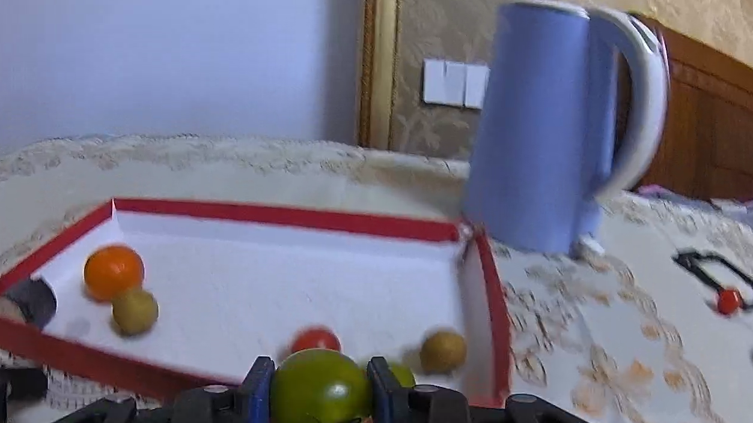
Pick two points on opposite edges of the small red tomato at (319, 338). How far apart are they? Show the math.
Real size ≈ 2.3 cm
Edges: (294, 340), (338, 338)
Size in the image = √((338 - 294)² + (340 - 338)²) = 44 px
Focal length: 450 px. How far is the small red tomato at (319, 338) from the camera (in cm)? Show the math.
Depth = focal length × real size / size in the image = 450 × 2.3 / 44 = 23.5 cm
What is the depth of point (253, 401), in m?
0.104
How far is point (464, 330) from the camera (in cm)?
27.2
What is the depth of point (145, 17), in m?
0.874
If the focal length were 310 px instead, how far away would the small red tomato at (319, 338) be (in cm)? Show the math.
Depth = focal length × real size / size in the image = 310 × 2.3 / 44 = 16.2 cm
